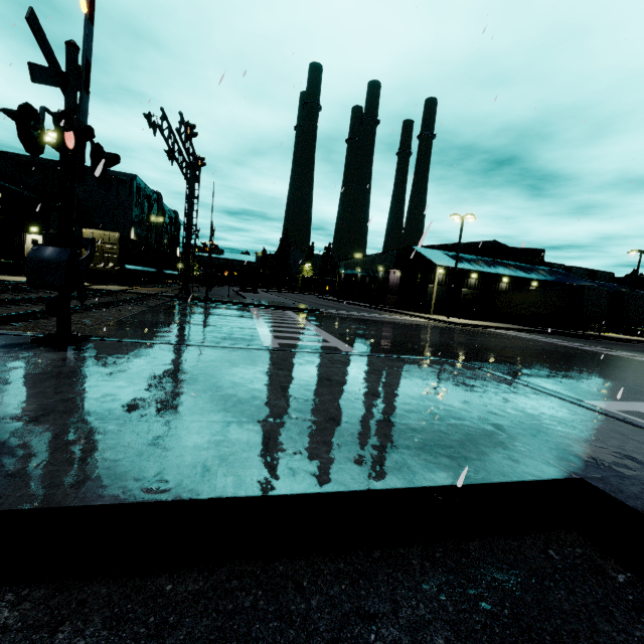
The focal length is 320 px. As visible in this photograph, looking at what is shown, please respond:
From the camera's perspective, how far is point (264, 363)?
5.95 metres

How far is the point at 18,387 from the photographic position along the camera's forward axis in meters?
3.63

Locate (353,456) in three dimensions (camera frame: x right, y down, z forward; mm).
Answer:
(289, 1224, 2934)

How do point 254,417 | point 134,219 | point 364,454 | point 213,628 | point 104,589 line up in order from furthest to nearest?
point 134,219
point 254,417
point 364,454
point 104,589
point 213,628

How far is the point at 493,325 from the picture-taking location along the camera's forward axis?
2847 cm

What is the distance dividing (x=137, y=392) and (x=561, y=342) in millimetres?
25337

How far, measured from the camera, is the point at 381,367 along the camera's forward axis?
6.70 metres

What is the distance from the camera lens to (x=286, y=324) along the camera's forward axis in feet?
47.8

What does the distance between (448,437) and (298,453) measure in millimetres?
1767

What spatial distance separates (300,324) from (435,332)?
8.34m

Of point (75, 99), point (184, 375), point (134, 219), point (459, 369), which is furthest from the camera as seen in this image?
point (134, 219)

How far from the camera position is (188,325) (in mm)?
11172

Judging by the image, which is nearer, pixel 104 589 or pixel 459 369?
pixel 104 589

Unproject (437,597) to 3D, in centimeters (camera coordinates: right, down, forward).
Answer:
(77, 183, 214)

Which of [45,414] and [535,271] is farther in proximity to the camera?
[535,271]

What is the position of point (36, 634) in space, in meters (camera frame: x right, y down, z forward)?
(-1.48, 1.63, 1.67)

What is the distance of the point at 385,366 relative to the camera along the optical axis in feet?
22.4

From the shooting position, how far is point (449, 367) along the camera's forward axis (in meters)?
7.48

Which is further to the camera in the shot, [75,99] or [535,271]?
[535,271]

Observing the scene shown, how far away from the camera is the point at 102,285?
922 inches

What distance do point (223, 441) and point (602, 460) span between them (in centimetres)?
393

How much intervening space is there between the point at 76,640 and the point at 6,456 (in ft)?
4.69

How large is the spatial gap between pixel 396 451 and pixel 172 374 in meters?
3.35
